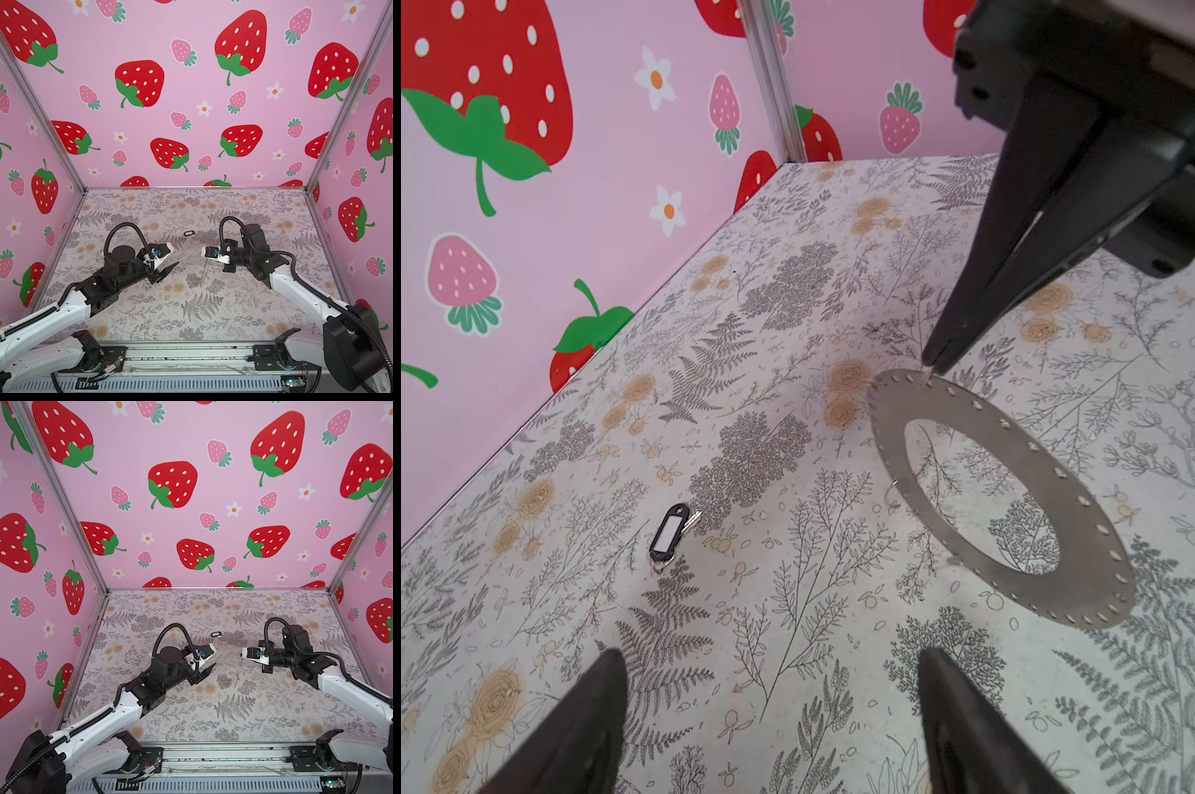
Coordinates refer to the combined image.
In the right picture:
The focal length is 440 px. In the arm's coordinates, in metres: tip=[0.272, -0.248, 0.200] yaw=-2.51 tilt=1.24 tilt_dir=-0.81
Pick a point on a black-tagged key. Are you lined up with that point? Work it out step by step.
Black-tagged key: pixel (670, 531)
Going straight down, the gripper lands at: (902, 779)
Offset right in the image ≈ -0.155 m
Offset up in the image ≈ 0.157 m
Image right, in the arm's axes = (cos(yaw), sin(yaw)) = (cos(-2.51), sin(-2.51)) = (-0.807, -0.590)
Image up, in the arm's axes = (-sin(yaw), cos(yaw)) = (0.590, -0.807)
Move = offset right × image right + offset up × image up = -0.155 × (-0.807, -0.590) + 0.157 × (0.590, -0.807) = (0.218, -0.035) m
Target = tip + move = (0.272, -0.248) + (0.218, -0.035) = (0.490, -0.283) m
Length of the move = √(0.218² + (-0.035)²) = 0.221 m
Lined up (within 0.02 m)? 0.221 ≥ 0.02, so no
